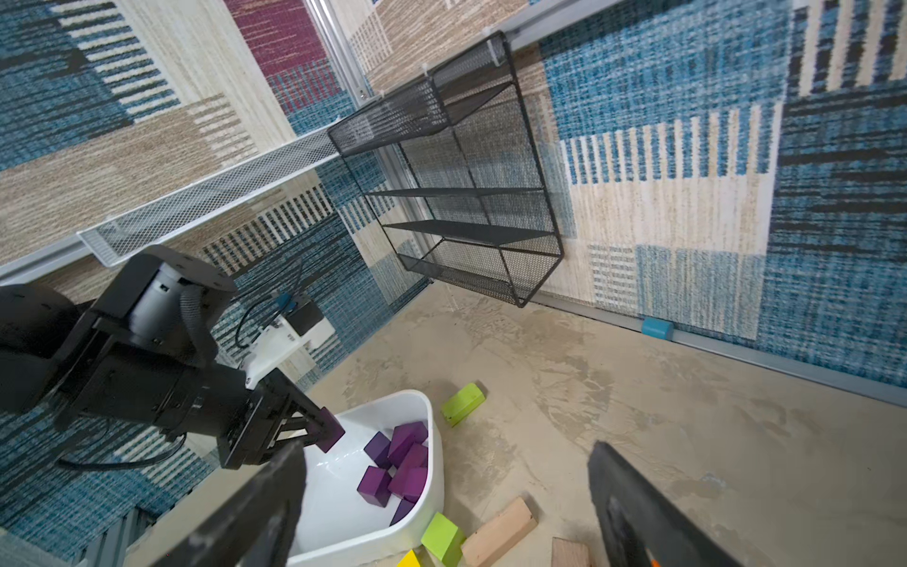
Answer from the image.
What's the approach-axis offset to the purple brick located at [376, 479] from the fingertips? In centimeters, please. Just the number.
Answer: 18.5
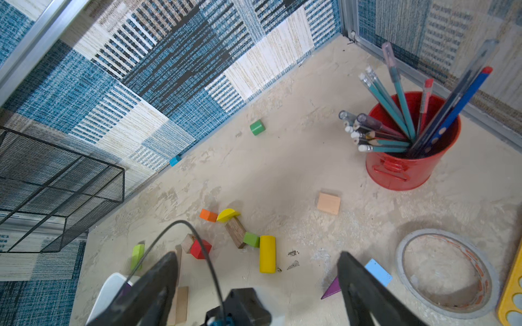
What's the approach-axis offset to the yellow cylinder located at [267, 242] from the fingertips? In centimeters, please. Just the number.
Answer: 18.2
